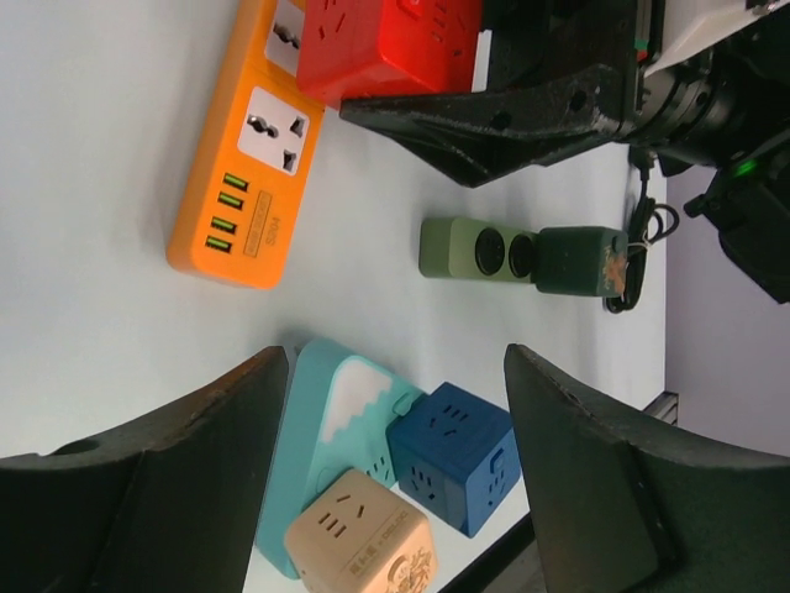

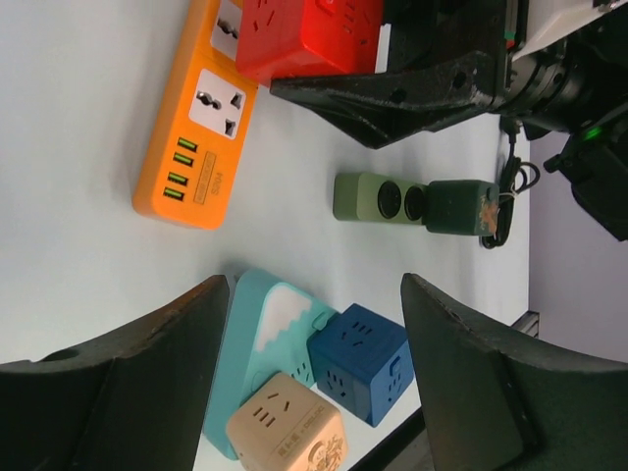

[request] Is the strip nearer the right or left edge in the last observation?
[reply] left
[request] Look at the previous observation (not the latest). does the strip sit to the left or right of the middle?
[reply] left
